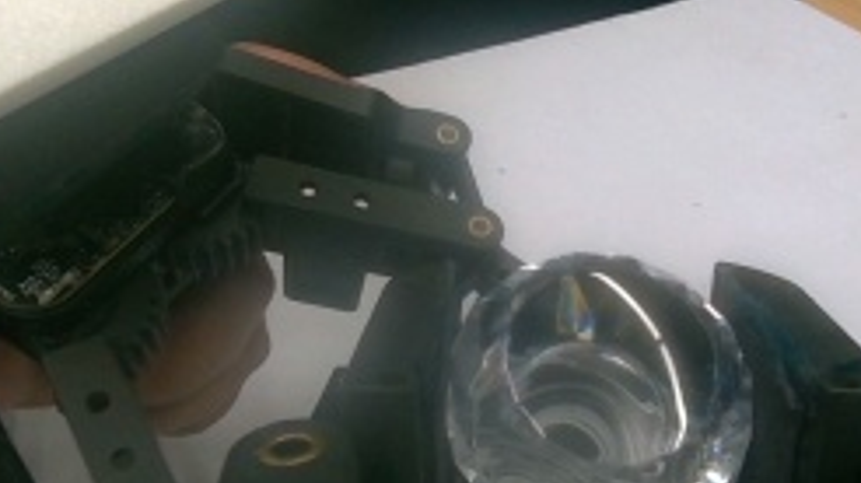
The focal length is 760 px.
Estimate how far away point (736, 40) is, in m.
0.47
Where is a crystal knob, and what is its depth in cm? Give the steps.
Pixel: (596, 407)
Edge pixels: (450, 391), (750, 418)
Size in pixels = √((750 − 450)² + (418 − 391)²) = 301 px
Real size ≈ 3.4 cm
Depth = focal length × real size ÷ size in pixels = 760 × 3.4 ÷ 301 = 8.6 cm
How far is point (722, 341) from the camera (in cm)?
8.8
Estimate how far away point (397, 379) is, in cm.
7.9
